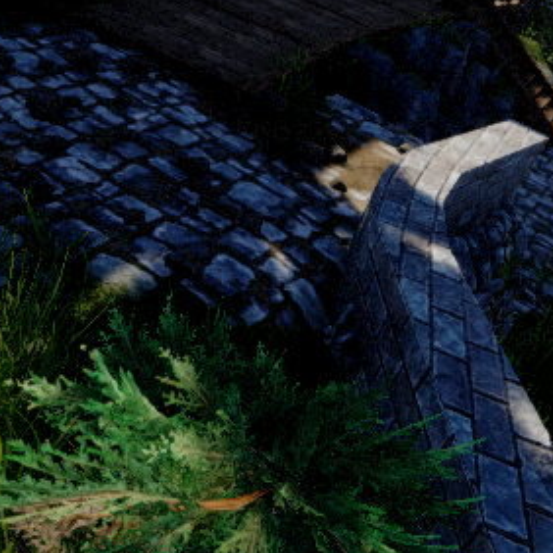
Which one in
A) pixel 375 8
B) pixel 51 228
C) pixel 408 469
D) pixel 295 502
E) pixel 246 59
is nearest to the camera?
pixel 295 502

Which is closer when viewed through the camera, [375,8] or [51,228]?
[51,228]

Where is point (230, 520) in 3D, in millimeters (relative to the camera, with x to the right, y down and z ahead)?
(-120, 583, 1585)

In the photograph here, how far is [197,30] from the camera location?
26.3ft

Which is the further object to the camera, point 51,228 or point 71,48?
point 71,48

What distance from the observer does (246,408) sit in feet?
6.84

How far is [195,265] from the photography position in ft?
12.8

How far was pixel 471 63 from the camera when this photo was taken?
12.9m

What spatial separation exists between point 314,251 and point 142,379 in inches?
107

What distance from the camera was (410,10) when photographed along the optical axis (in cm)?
1416

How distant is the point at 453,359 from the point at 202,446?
5.95 feet

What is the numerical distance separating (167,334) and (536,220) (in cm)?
1094

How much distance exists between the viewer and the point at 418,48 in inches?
447

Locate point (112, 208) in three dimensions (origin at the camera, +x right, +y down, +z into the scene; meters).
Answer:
(-1.16, -0.48, 4.28)

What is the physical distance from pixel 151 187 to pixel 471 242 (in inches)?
125

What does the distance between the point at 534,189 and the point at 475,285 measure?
8.08 metres

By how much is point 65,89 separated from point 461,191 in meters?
3.66

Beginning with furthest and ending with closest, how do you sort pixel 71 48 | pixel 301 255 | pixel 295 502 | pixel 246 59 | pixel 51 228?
pixel 246 59, pixel 71 48, pixel 301 255, pixel 51 228, pixel 295 502

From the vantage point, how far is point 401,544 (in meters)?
1.78

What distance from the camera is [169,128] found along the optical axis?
5551 mm

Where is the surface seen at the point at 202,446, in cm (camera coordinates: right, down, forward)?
(-19, 42, 162)

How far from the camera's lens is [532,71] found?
60.2 feet
